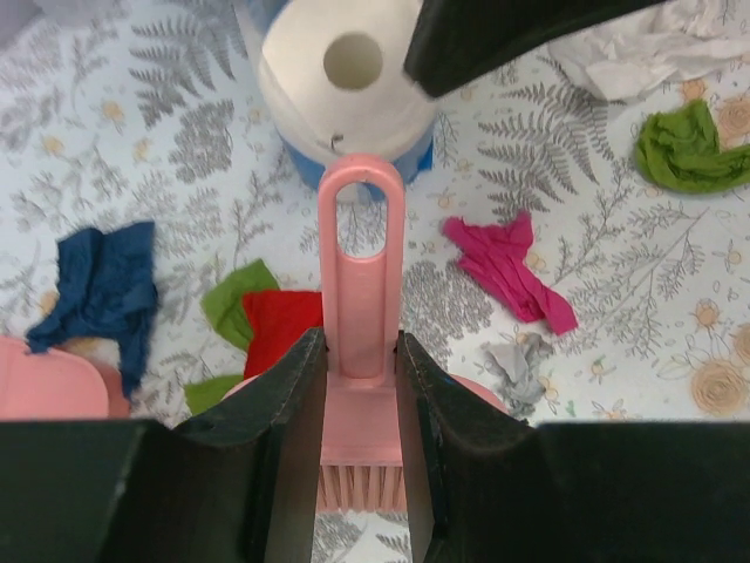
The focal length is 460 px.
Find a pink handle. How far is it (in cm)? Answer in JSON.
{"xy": [360, 286], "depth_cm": 12.6}
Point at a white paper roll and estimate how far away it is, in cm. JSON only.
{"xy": [340, 94], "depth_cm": 25.8}
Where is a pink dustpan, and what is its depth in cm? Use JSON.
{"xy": [53, 386], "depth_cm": 36.0}
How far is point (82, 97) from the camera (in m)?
0.381
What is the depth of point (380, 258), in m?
0.121
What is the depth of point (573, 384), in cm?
34.0
